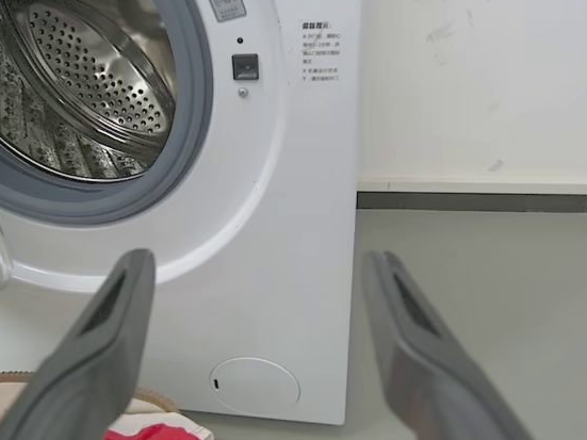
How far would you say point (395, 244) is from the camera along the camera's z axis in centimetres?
106.7

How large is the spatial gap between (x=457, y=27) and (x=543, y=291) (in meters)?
0.485

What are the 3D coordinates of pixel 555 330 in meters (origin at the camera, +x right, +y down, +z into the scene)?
(0.408, 0.174, 0.853)

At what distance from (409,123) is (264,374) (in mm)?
632

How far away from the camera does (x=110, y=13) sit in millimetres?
800

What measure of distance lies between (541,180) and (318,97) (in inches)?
32.38

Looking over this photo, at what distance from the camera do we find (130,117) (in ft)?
2.914

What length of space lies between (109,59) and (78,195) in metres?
0.367

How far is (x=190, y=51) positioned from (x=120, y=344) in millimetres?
401

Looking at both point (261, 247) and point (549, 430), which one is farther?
point (549, 430)

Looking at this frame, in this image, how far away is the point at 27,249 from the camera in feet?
1.898

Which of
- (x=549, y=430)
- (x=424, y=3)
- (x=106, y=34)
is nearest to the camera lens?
(x=549, y=430)

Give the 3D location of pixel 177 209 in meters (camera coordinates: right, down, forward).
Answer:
(-0.120, -0.011, 0.535)

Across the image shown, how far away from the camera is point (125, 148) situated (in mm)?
898

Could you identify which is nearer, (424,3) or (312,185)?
(312,185)

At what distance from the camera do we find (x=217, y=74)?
0.456m

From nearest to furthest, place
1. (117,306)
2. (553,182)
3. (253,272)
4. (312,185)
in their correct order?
(117,306)
(312,185)
(253,272)
(553,182)

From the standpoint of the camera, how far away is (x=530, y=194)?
1.123m

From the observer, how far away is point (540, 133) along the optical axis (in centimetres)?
105.9

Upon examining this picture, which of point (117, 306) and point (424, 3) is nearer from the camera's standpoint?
point (117, 306)

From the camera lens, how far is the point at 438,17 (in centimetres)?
96.3

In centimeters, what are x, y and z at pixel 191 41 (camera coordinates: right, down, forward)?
(-8.7, -15.1, 44.3)

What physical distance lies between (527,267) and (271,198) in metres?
0.671
